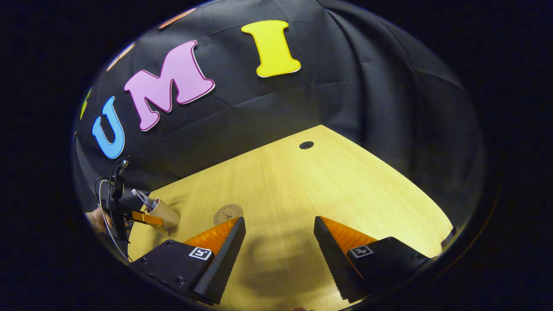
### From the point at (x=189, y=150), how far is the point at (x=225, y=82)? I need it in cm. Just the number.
35.0

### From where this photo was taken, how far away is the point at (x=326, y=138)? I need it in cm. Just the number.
46.4

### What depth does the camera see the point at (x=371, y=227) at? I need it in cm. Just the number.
16.8

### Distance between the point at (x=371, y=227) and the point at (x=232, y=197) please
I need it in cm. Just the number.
33.9

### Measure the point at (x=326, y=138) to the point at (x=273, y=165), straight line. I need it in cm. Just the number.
21.2

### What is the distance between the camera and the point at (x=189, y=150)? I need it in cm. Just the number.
51.1

